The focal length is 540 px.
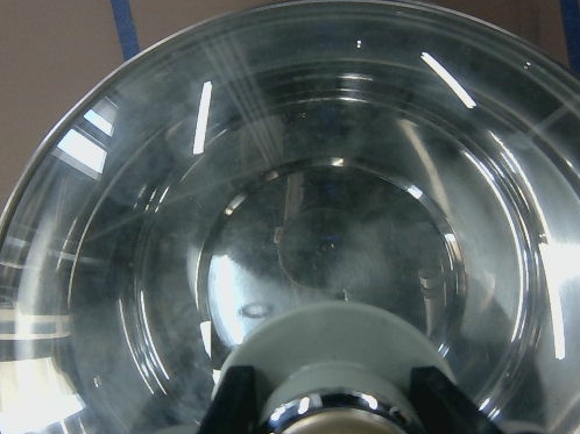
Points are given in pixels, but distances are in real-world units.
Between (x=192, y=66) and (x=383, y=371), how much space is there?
0.12 m

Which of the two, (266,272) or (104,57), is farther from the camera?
(104,57)

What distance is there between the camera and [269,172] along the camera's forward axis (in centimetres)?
25.2

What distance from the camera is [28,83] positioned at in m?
0.30

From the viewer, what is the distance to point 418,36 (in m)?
0.18

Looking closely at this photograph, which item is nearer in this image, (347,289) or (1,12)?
(347,289)

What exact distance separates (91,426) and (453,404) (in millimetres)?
140

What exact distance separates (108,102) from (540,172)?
6.24 inches

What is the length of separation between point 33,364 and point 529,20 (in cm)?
28.7

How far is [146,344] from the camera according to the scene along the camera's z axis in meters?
0.24

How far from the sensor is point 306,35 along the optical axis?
186 millimetres

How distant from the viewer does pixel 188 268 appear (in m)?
0.26

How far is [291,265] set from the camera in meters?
0.26

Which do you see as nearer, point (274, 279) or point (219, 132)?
point (219, 132)

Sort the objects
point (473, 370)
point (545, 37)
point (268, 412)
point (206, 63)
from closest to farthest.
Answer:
point (268, 412) → point (206, 63) → point (473, 370) → point (545, 37)

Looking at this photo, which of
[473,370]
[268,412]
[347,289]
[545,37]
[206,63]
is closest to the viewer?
[268,412]

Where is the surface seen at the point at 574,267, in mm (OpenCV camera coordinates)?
(108, 19, 204)

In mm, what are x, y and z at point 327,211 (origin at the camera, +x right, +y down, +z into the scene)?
(18, -3, 260)

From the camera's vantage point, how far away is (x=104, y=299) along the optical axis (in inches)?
8.86

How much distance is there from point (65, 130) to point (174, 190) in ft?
0.21

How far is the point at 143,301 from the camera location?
0.25 meters

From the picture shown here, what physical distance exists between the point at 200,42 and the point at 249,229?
10.3 centimetres

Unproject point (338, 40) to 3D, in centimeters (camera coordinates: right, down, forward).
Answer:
(1.7, -6.3, 18.8)
